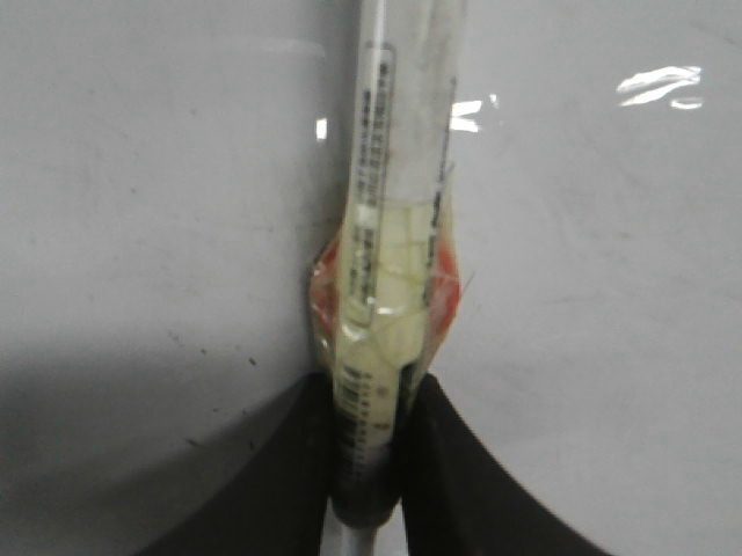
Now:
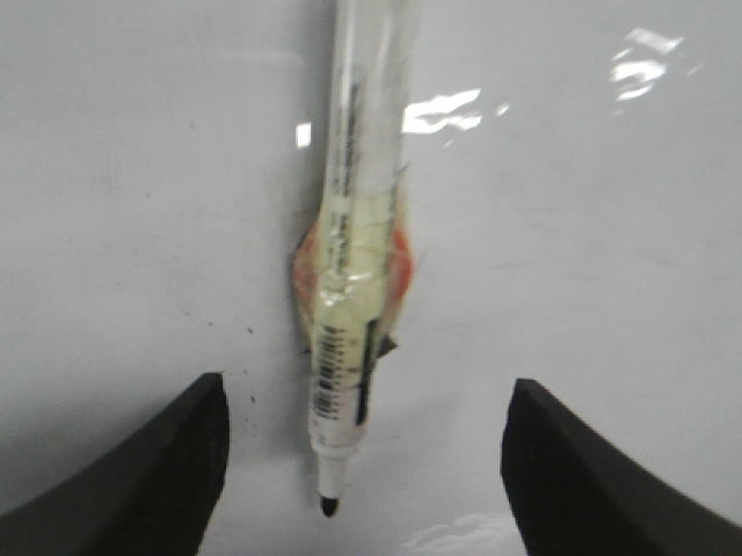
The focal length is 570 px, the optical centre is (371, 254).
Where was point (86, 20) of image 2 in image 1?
out of view
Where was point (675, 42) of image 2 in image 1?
out of view
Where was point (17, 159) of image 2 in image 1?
out of view
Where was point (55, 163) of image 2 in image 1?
[19, 146]
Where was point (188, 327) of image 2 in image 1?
[178, 355]
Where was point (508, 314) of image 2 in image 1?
[570, 357]
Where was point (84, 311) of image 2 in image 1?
[50, 330]
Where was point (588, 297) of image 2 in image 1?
[670, 341]
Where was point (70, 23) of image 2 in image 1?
out of view
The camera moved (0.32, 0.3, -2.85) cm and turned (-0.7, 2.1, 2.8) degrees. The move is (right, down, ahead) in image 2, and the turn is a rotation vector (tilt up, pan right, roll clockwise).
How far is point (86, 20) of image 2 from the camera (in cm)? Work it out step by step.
Same point in image 1: out of view, so can't triangulate
Estimated depth ≈ 12.0 cm
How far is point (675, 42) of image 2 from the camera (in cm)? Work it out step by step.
Same point in image 1: out of view, so can't triangulate
Estimated depth ≈ 14.8 cm
